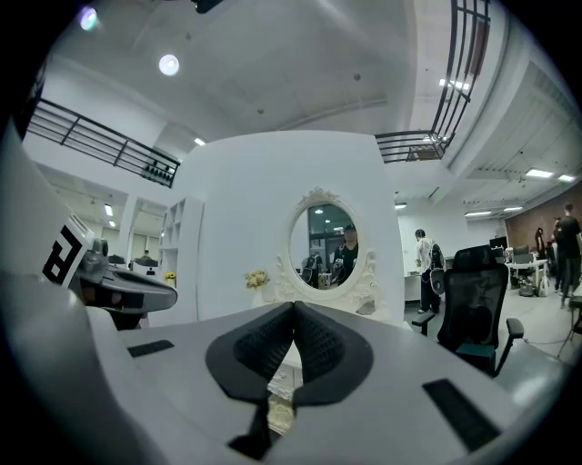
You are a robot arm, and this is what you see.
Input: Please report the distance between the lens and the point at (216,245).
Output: 1.30 m
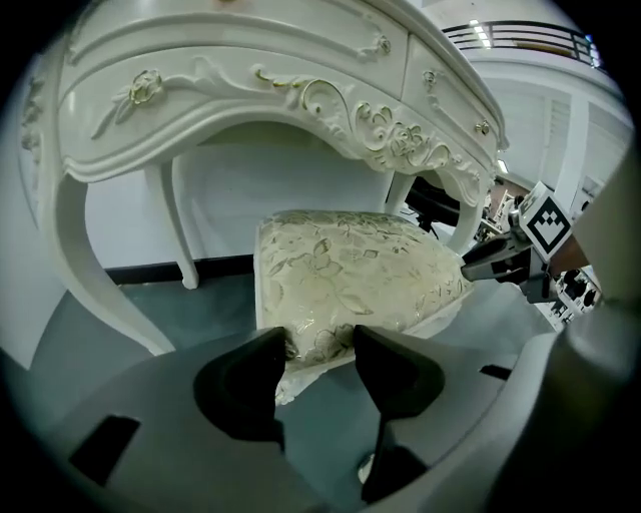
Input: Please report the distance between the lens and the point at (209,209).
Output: 0.46 m
